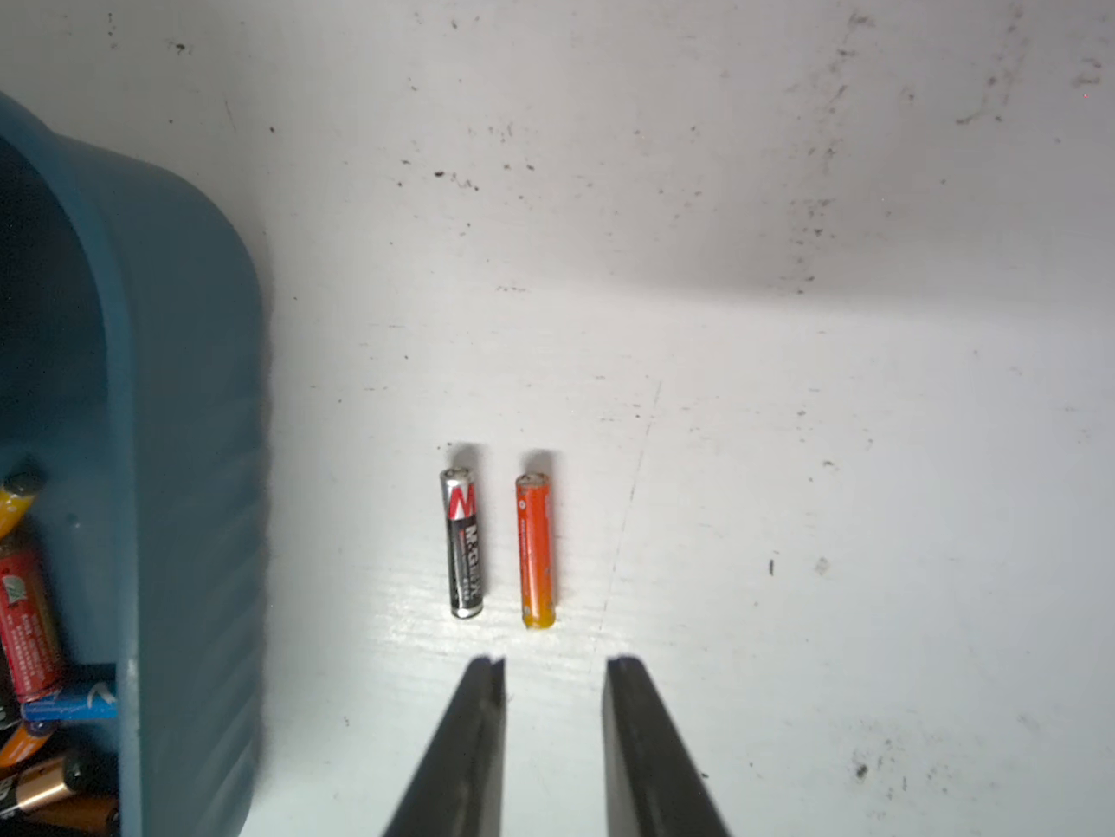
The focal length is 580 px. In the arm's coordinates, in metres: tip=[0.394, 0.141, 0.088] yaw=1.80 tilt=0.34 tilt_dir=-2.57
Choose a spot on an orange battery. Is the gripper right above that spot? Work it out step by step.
Orange battery: at (530, 485)
Where the gripper would land: (573, 500)
Gap right in the picture ≈ -0.012 m
Gap up in the picture ≈ 0.007 m
Picture right, in the arm's axes = (cos(yaw), sin(yaw)) = (cos(1.80), sin(1.80)) = (-0.227, 0.974)
Picture up, in the arm's axes = (-sin(yaw), cos(yaw)) = (-0.974, -0.227)
Move = gap right × picture right + gap up × picture up = -0.012 × (-0.227, 0.974) + 0.007 × (-0.974, -0.227) = (-0.004, -0.013) m
New position = tip + move = (0.394, 0.141) + (-0.004, -0.013) = (0.390, 0.128) m
Distance to move = √((-0.004)² + (-0.013)²) = 0.014 m
Lined up (within 0.02 m)? 0.014 < 0.02, so yes
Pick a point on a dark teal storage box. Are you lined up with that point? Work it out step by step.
Dark teal storage box: at (143, 262)
Where the gripper would land: (573, 500)
Gap right in the picture ≈ -0.090 m
Gap up in the picture ≈ 0.064 m
Picture right, in the arm's axes = (cos(yaw), sin(yaw)) = (cos(1.80), sin(1.80)) = (-0.227, 0.974)
Picture up, in the arm's axes = (-sin(yaw), cos(yaw)) = (-0.974, -0.227)
Move = gap right × picture right + gap up × picture up = -0.090 × (-0.227, 0.974) + 0.064 × (-0.974, -0.227) = (-0.042, -0.102) m
New position = tip + move = (0.394, 0.141) + (-0.042, -0.102) = (0.352, 0.039) m
Distance to move = √((-0.042)² + (-0.102)²) = 0.110 m
Lined up (within 0.02 m)? 0.110 ≥ 0.02, so no
